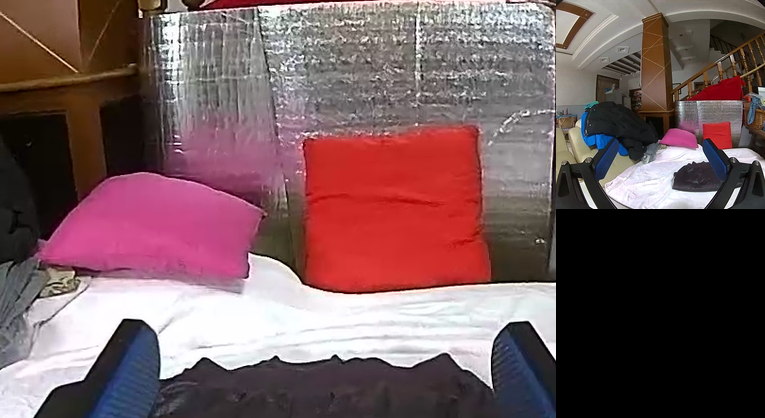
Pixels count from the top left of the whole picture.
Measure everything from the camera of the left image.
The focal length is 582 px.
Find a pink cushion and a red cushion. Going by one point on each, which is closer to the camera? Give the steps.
Pink cushion: at (149, 228), depth ≈ 99.0 cm
Red cushion: at (389, 209), depth ≈ 122.2 cm
Depths: 99.0 < 122.2
Closer: pink cushion
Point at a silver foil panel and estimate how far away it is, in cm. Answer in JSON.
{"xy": [403, 72], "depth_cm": 130.1}
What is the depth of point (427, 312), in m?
0.98
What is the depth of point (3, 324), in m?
0.86
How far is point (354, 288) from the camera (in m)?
1.13
